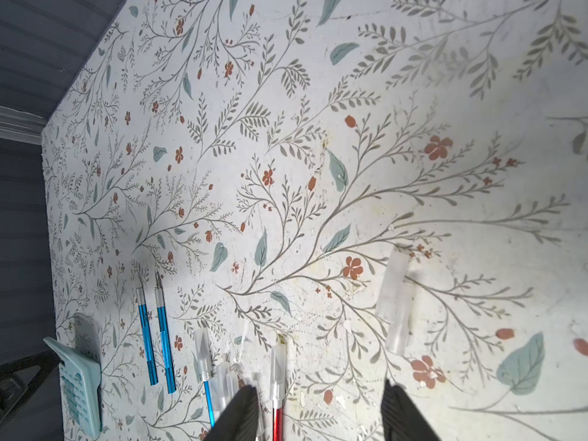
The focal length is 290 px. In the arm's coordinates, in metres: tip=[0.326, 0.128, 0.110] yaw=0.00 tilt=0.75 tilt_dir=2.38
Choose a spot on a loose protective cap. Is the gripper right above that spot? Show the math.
Loose protective cap: pixel (393, 297)
Where the gripper would land: (414, 331)
Gap right in the picture: about -0.011 m
Gap up in the picture: about 0.019 m
Picture right, in the arm's axes = (cos(yaw), sin(yaw)) = (cos(0.00), sin(0.00)) = (1.000, 0.000)
Picture up, in the arm's axes = (-sin(yaw), cos(yaw)) = (0.000, 1.000)
Move = gap right * picture right + gap up * picture up = -0.011 * (1.000, 0.000) + 0.019 * (0.000, 1.000) = (-0.011, 0.019) m
New position = tip + move = (0.326, 0.128) + (-0.011, 0.019) = (0.315, 0.147) m
Length of the move = sqrt((-0.011)^2 + 0.019^2) = 0.022 m
Lined up (within 0.02 m)? 0.022 >= 0.02, so no
